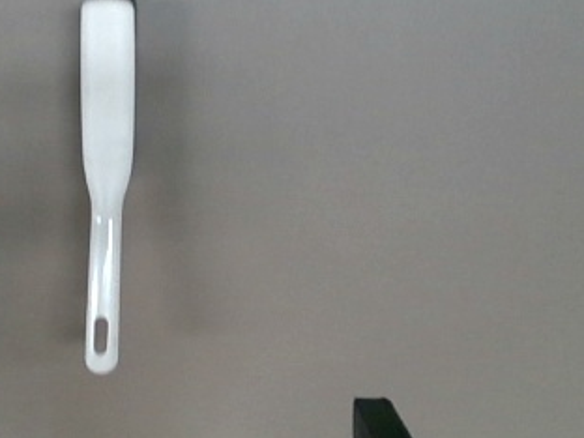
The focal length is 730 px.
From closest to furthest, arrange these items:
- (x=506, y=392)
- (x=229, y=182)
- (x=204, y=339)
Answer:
(x=229, y=182) < (x=204, y=339) < (x=506, y=392)

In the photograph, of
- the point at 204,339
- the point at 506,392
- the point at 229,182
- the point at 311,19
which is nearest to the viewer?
the point at 311,19

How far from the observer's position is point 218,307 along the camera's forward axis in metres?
0.629

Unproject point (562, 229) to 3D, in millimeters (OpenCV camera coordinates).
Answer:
(222, 7, 642)

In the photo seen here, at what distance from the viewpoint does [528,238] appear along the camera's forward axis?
0.641 metres

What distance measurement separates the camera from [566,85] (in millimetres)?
600

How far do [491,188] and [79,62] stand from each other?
0.349m

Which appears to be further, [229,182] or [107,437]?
[107,437]

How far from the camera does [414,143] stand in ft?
1.970

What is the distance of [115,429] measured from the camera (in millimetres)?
656

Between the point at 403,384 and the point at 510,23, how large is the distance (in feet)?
1.052

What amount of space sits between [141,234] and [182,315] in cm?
8.1

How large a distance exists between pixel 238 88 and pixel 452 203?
0.201m

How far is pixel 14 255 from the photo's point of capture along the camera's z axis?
1.936 ft

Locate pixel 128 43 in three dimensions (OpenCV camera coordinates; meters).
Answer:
(-0.117, -0.125, 0.502)

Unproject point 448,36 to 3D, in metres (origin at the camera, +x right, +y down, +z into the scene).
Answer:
(0.120, -0.143, 0.575)

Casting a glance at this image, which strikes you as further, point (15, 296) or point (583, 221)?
point (583, 221)

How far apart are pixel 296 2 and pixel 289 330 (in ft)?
0.910

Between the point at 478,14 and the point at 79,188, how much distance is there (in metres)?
0.344

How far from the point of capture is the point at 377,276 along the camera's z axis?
2.086ft

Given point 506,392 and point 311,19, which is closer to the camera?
point 311,19

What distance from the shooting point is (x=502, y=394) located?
68.9 centimetres

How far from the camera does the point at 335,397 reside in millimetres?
670
